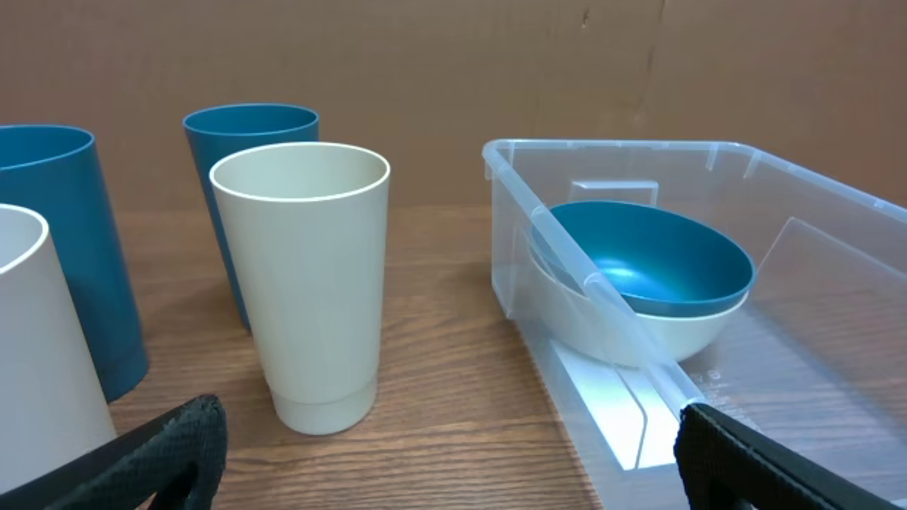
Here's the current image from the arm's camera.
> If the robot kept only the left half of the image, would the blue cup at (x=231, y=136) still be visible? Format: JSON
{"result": "yes"}
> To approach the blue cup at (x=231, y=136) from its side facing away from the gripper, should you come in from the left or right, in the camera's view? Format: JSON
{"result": "left"}
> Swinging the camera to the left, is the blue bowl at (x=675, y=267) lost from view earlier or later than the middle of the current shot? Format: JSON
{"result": "earlier"}
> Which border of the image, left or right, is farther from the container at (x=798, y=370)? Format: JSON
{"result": "left"}
